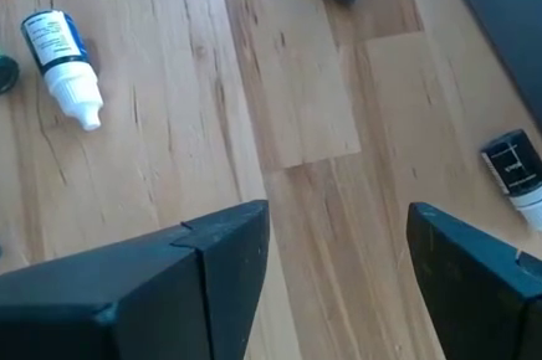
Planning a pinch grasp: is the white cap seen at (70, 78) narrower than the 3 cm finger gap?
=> Yep
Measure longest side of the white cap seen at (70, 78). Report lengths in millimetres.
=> It's about 28 mm long.
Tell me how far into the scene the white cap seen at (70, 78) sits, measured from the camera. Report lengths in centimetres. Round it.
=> 15 cm from the camera.
